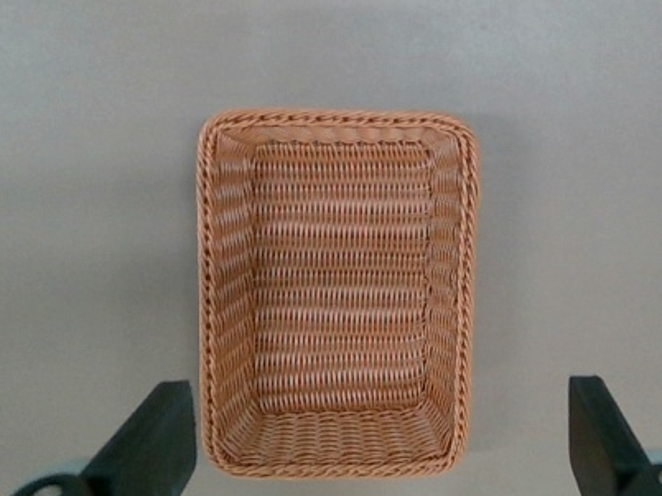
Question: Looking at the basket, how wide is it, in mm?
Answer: ~239 mm

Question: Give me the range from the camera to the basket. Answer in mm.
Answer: ~617 mm

